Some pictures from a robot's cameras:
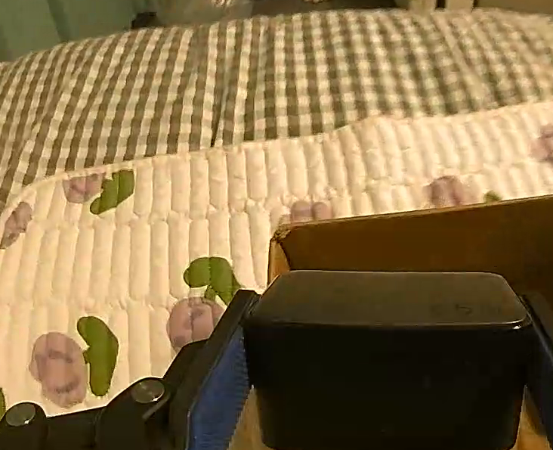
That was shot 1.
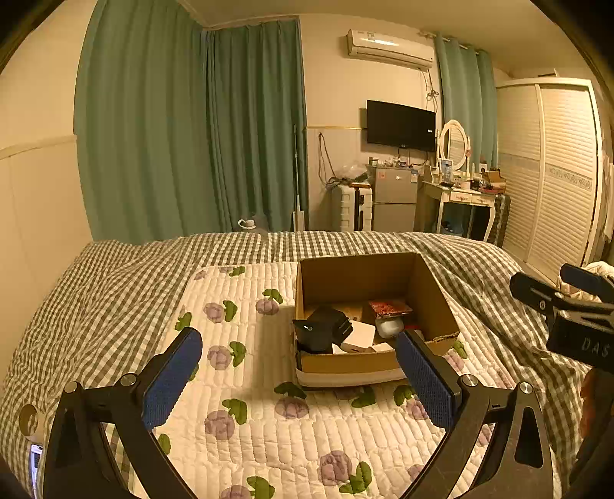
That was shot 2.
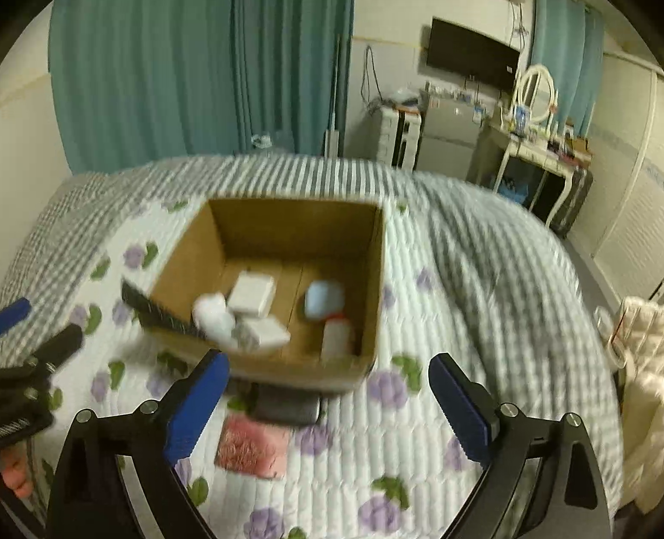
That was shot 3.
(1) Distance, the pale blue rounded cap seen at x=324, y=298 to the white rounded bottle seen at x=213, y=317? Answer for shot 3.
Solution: 132 millimeters
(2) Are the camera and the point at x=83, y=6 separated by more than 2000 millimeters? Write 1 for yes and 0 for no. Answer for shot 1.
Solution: 0
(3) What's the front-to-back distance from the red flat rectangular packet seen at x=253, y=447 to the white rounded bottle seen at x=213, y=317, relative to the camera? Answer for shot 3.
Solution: 58 millimeters
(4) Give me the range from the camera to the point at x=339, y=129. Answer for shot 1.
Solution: 351 millimeters
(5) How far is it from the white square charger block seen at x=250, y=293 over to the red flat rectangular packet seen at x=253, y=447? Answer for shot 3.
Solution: 182 millimeters
